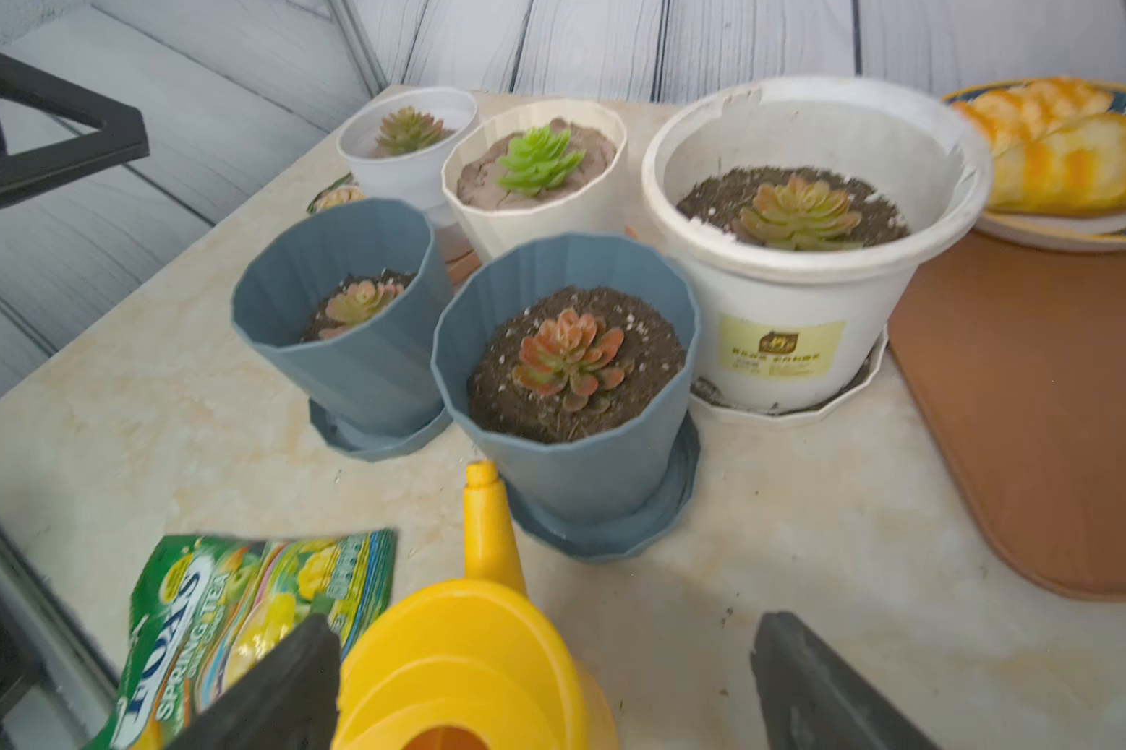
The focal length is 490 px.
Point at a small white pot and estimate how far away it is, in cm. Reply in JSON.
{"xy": [799, 311], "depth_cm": 24.6}
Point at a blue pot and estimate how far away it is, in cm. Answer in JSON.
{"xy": [365, 372], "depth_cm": 29.9}
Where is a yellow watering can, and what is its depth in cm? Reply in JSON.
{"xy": [461, 673], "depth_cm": 16.5}
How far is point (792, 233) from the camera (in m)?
0.266
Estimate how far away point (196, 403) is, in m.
0.442
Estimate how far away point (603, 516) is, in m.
0.282
